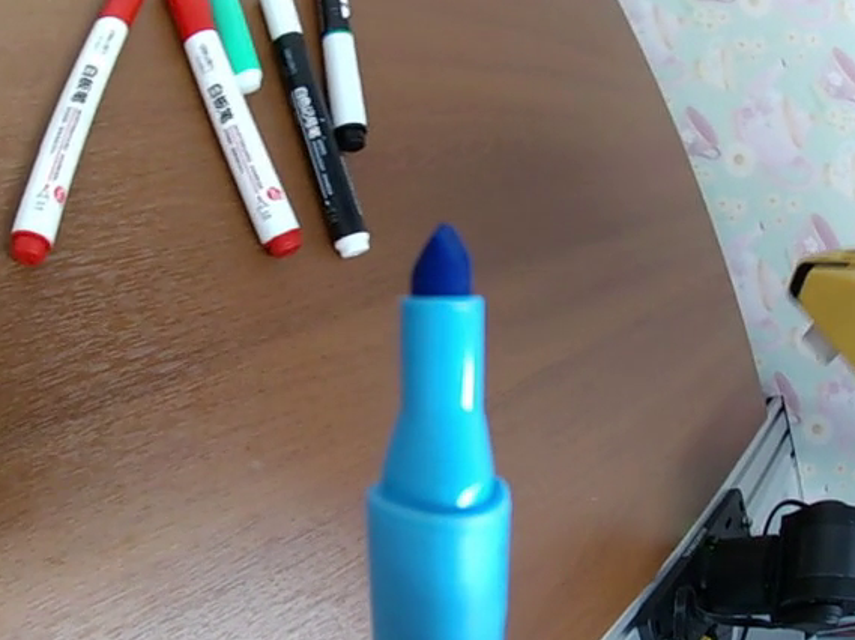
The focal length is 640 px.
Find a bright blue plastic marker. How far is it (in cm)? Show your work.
Location: (438, 502)
Edges: (368, 512), (510, 512)
Span in pixels = 510 - 368 = 142 px
True span ≈ 1.3 cm
Distance from the camera = focal length × true span / span in pixels = 640 × 1.3 / 142 = 5.9 cm
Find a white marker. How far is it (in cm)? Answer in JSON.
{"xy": [242, 144], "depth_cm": 23.5}
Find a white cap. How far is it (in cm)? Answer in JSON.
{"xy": [280, 11], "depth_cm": 26.1}
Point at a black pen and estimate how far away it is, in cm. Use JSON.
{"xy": [337, 197], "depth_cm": 26.6}
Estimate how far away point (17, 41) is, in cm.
18.2
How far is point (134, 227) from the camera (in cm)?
21.2
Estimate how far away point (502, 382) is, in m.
0.332
